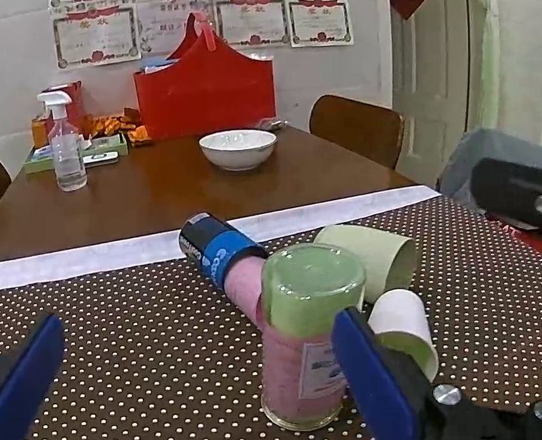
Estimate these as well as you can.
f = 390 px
[INFO] distant one of point (62,202), point (139,44): point (139,44)
[INFO] camera-to-point (470,206) distance: 783 millimeters
[INFO] point (298,408) camera distance: 260 millimeters
